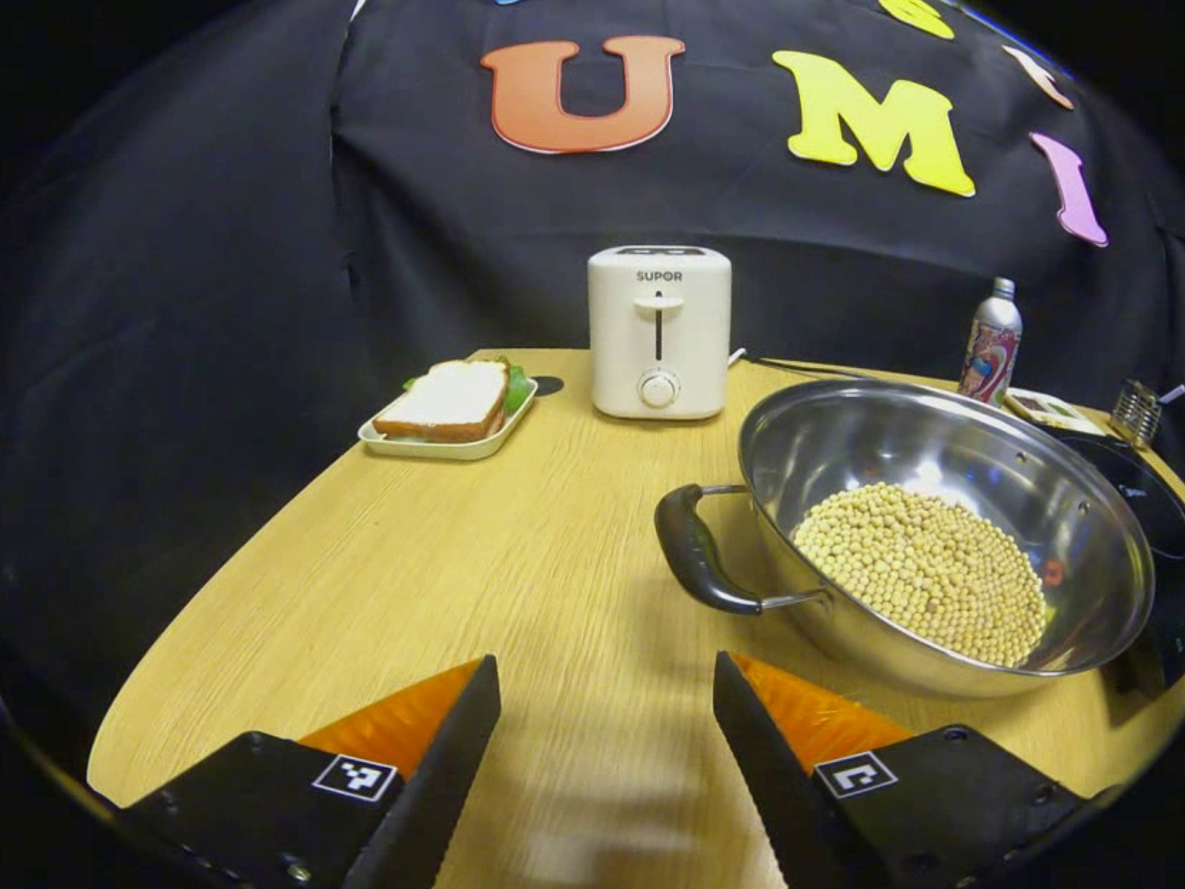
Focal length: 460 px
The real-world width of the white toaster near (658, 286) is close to 10.5 cm.
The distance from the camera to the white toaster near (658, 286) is 30.0 cm.
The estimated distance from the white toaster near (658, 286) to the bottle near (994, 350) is 36.8 cm.
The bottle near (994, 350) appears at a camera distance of 33.7 cm.
